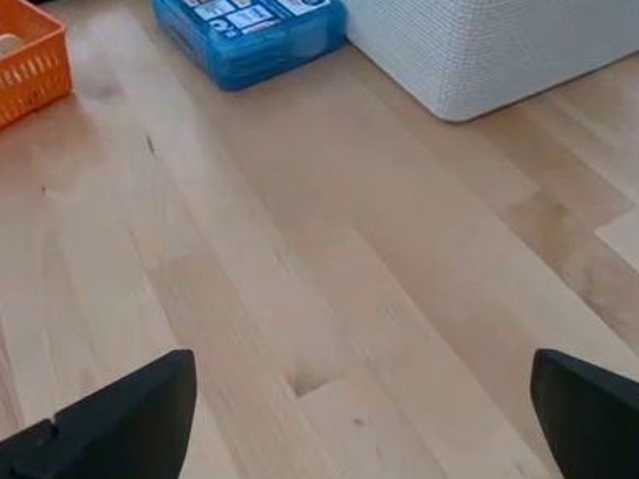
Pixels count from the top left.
L/R offset from the gripper to the blue first-aid box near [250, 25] (cm) ... 7.1 left
end effector to the blue first-aid box axial (cm) ... 40.1
